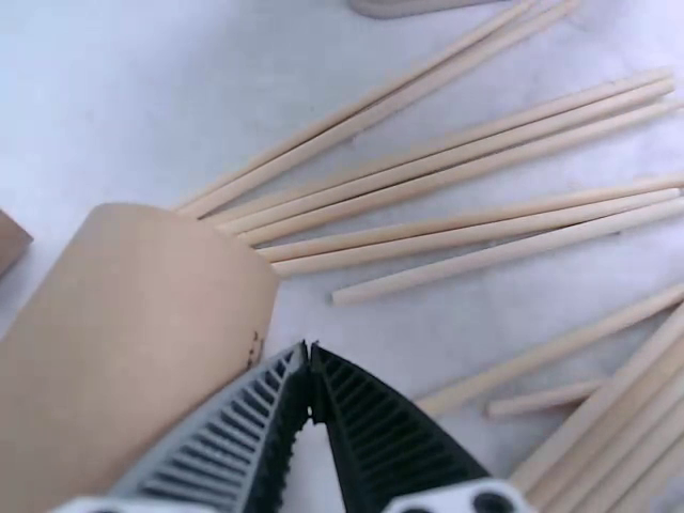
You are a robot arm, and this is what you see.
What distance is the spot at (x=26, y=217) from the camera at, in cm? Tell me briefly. In this image, the depth of the spot at (x=26, y=217) is roughly 19.1 centimetres.
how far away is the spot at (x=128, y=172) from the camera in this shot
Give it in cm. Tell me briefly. Along the camera's viewing axis, the spot at (x=128, y=172) is 19.5 centimetres out.
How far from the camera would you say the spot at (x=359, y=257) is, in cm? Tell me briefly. The depth of the spot at (x=359, y=257) is 17.1 centimetres.
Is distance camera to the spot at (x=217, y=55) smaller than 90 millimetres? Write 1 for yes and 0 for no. 0
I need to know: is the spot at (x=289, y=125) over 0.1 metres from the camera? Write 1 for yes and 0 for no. 1
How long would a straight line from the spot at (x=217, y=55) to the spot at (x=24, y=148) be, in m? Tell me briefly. The spot at (x=217, y=55) and the spot at (x=24, y=148) sit about 0.090 metres from each other.
